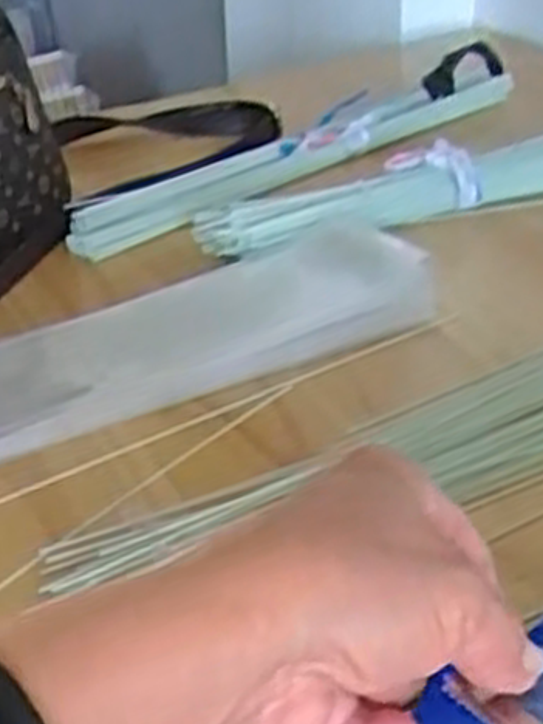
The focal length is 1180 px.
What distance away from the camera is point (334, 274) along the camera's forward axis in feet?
2.392

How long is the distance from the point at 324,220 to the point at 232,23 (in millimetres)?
1210

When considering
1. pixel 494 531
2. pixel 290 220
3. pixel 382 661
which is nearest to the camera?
pixel 382 661

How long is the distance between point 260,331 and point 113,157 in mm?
361

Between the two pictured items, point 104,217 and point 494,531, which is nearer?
point 494,531

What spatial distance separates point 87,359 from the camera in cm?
65.4

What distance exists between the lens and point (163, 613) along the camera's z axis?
0.240m

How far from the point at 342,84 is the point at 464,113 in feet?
0.511

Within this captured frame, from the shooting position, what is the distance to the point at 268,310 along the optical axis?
70.3cm

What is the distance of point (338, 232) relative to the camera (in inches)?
30.48

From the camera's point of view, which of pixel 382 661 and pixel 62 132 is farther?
pixel 62 132

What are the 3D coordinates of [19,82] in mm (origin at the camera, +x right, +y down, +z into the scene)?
(-173, -191, 801)

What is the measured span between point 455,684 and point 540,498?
24.3cm

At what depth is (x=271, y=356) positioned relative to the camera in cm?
67.2

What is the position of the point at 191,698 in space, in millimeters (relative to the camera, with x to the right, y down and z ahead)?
(-17, 69, 241)

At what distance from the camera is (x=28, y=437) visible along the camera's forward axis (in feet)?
1.991

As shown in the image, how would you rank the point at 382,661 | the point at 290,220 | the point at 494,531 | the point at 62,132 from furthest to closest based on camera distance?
the point at 62,132 → the point at 290,220 → the point at 494,531 → the point at 382,661

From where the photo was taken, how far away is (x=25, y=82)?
31.78 inches

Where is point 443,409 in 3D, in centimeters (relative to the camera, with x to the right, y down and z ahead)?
(8.8, 2.5, 61.8)

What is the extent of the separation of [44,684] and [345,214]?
0.595m

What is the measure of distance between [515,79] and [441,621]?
2.757 ft

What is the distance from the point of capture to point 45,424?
61.1 cm

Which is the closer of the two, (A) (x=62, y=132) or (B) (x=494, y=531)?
(B) (x=494, y=531)
